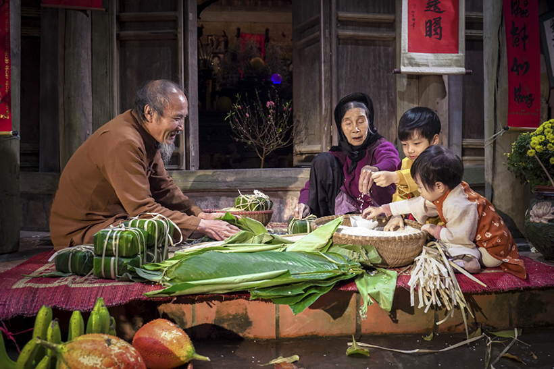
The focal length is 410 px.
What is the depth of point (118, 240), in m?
2.131
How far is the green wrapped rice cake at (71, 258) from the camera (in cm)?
225.8
